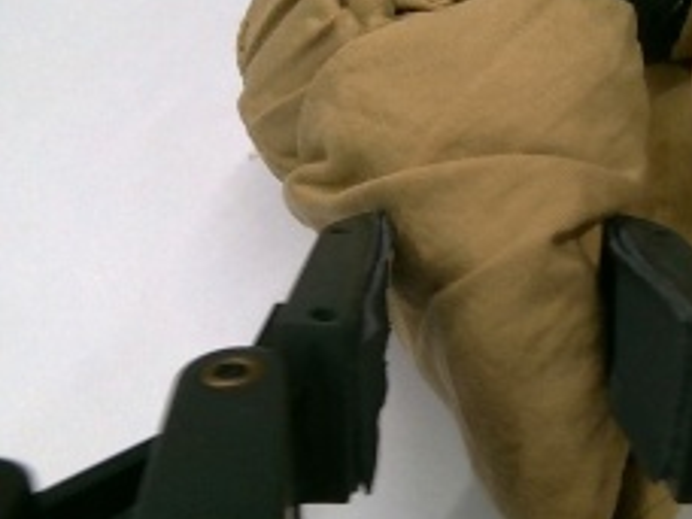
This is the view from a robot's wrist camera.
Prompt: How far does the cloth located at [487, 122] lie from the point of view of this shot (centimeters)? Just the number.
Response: 9

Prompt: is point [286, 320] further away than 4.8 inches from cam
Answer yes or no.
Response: No

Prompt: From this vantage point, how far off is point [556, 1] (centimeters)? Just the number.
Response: 10

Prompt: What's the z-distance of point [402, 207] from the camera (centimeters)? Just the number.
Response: 10

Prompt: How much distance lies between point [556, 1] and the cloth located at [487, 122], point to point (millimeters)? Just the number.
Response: 23

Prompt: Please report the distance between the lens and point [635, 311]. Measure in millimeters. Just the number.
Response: 79

